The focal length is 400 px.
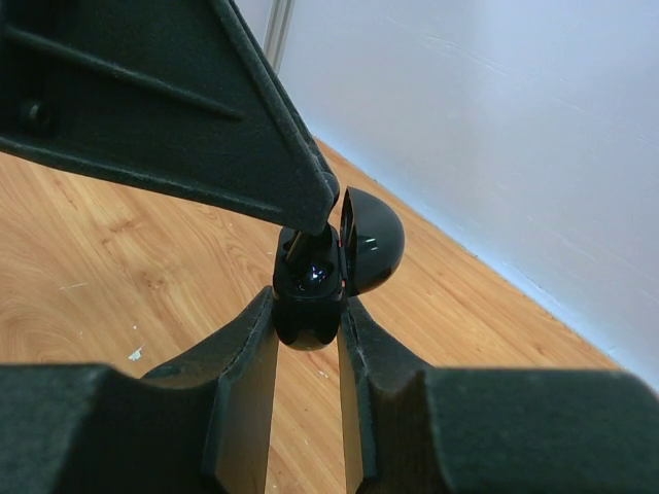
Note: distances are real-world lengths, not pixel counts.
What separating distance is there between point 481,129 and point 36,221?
576 millimetres

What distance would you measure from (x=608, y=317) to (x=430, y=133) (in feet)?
1.21

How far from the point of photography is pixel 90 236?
40.5 cm

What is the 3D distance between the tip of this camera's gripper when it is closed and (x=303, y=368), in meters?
0.23

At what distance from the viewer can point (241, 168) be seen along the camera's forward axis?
0.10 metres

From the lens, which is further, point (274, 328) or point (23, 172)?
point (23, 172)

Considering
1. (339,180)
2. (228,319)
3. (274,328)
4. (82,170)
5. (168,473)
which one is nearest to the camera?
(168,473)

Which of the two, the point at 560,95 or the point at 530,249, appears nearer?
the point at 560,95

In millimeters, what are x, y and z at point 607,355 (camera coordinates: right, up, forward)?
(375, -149, 529)

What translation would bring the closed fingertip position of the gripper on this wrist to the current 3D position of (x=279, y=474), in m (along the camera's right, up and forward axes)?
(-0.027, -0.146, 0.137)

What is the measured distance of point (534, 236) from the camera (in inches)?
22.71

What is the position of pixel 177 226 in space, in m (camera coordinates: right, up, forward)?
(-0.170, 0.020, 0.458)

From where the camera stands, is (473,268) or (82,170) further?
(473,268)

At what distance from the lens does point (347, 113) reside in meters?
0.76

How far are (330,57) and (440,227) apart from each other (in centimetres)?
38.2

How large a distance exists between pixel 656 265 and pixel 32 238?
69.5 centimetres

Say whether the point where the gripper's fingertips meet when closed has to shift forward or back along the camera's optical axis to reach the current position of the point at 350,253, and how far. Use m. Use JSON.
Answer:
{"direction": "back", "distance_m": 0.034}

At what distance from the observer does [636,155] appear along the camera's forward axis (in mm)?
472

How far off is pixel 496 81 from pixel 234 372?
604 millimetres

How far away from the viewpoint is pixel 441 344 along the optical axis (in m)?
0.44

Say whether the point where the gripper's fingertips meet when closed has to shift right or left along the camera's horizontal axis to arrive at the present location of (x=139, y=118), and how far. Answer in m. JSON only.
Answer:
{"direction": "left", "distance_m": 0.037}

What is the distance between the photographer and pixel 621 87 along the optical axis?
46.6cm

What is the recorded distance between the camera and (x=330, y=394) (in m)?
0.35

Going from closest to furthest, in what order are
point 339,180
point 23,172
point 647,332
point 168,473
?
point 168,473 < point 23,172 < point 647,332 < point 339,180

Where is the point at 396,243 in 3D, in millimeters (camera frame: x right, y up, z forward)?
(20, 0, 114)

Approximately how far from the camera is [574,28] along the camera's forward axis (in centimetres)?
48.3

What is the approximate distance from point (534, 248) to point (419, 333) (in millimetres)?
260
